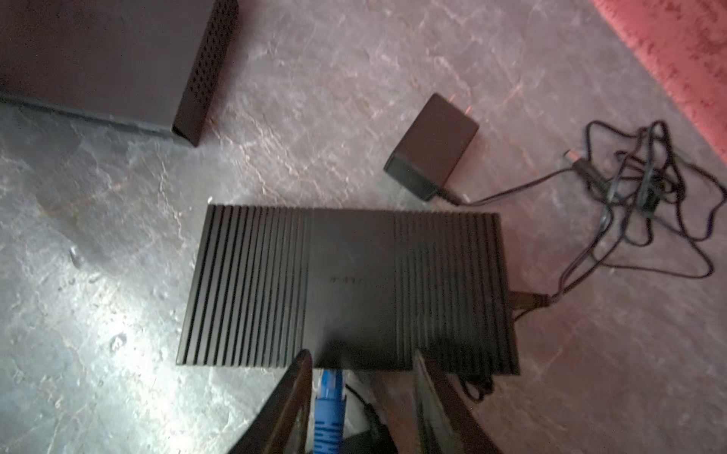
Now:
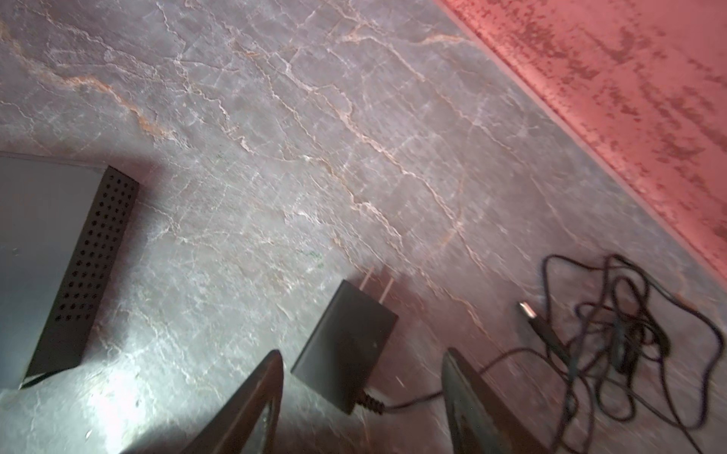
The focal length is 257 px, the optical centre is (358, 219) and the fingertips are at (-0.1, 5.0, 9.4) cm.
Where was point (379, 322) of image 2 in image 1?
[464, 128]
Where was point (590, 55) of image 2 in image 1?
out of view
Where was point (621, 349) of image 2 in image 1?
[646, 192]
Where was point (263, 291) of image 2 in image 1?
[352, 113]
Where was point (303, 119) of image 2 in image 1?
out of view
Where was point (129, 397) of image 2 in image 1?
[242, 177]
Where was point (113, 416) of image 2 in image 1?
[229, 190]
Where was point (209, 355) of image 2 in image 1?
[308, 156]
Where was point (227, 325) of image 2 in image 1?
[322, 135]
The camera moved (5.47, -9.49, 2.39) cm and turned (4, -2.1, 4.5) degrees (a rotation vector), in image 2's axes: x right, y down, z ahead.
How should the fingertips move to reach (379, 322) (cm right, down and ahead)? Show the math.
Match in image 1: (464, 128)
Lens distortion: small
Without the rotation = (464, 128) rotated by (-4, 2.1, -4.5) degrees = (466, 138)
Shift in y = 138 − 322 = -184 px
Pixels from centre = 138 − 219 = -81 px
Depth = (focal length × move down − pixels from centre × move ahead) ÷ shift = (257 × (-9.49) − (-81) × 2.39) ÷ (-184) = (-2438.93 − (-193.59)) ÷ (-184) = -2245.34 ÷ (-184) = 12.2 cm
Right of the camera ≈ 1.0 cm
Down from the camera ≈ 4.6 cm
From the fingertips = (right, down, depth) − fingertips = (1.0, 4.6, 12.2) − (-0.1, 5.0, 9.4) = (1.1, -0.4, 2.8) cm
Would closing now pinch that exact spot? no
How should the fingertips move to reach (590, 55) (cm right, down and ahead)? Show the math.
Match in image 1: out of view, so can't triangulate
Depth ≈ 19.1 cm
Right of the camera ≈ 17.3 cm
Down from the camera ≈ -11.5 cm
From the fingertips = (right, down, depth) − fingertips = (17.3, -11.5, 19.1) − (-0.1, 5.0, 9.4) = (17.4, -16.5, 9.7) cm
Would closing now pinch that exact spot? no
